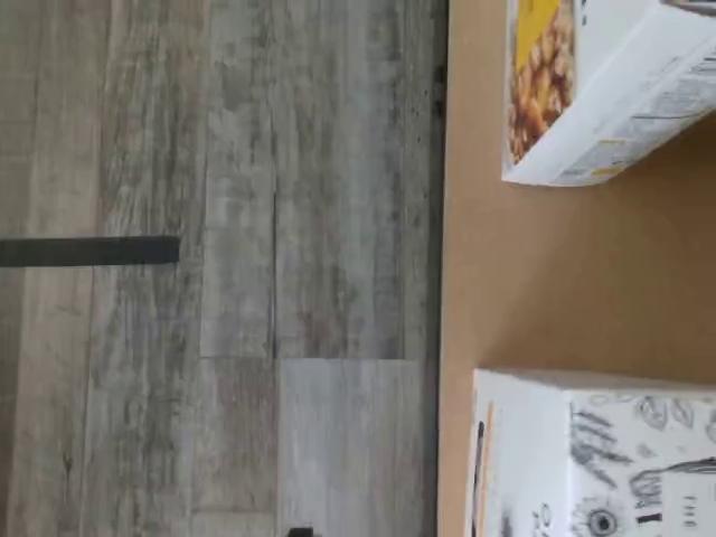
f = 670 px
Is the surface at (52, 134) farther from the camera than the surface at (649, 276), or is it the other way around?
That would be the surface at (52, 134).

Is the surface at (238, 242) at a shallower depth than the surface at (520, 302)? Write 1 for yes and 0 for no.
0

Determine the distance from the surface at (520, 302) to the surface at (238, 242). Roughly is fine.
0.19m

how far away is the surface at (653, 119) from the surface at (445, 232)
Roughly is fine.
It's about 0.14m.

Find the distance between the surface at (649, 276) and the surface at (82, 282). Roughly is fine.
Approximately 0.35m.

From the camera, how far is the surface at (445, 232)? Roughly is fine.
The depth is 0.38m.

Looking at this photo, what's the depth of the surface at (653, 119)? Roughly is fine.
Around 0.26m.

